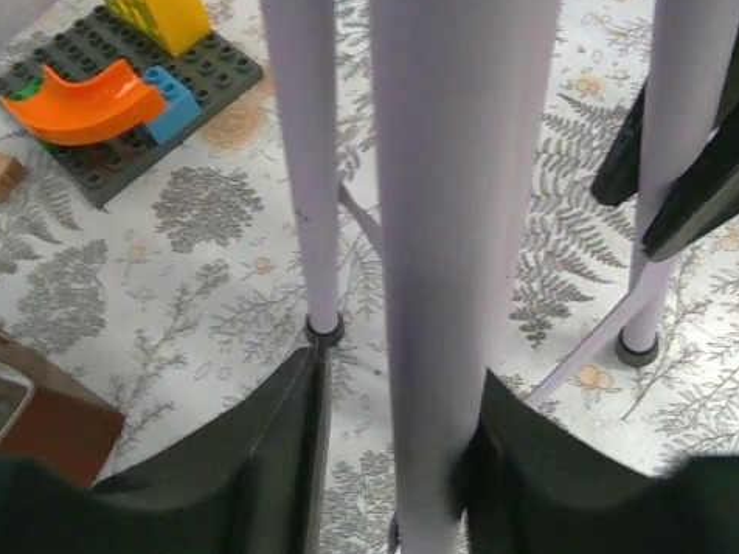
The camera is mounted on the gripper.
> what depth is the surface at (16, 283) at
In mm, please. A rough figure will do. Reply in plain English.
About 375 millimetres from the camera.
> Can you measure the surface at (680, 289) to the surface at (238, 169) (mm)? A rough figure will do. Reply in plain English.
250 millimetres or so.
> closer one? the surface at (451, 419) / the surface at (680, 289)
Reply in plain English.
The surface at (451, 419) is closer to the camera.
> Depth to the surface at (81, 25), please. In mm, please. A rough figure will do. Reply in plain English.
Roughly 442 millimetres from the viewpoint.
> Guess how far the surface at (662, 129) is from the lens. In mm, please. A rough figure will do. Reply in plain English.
It's roughly 135 millimetres from the lens.
> Is the distance from the camera to the surface at (301, 169) greater than the distance to the surface at (238, 169)? (Y/N)
N.
> Measure the straight-line distance from the surface at (451, 419) to the surface at (16, 283). In mm, please. A rough figure will do. Reply in plain English.
It's about 347 millimetres.
> Next, the distance between the surface at (301, 169) and the surface at (662, 129). In mm, please. A rough figure will do. Reply in plain English.
Straight line: 83 millimetres.
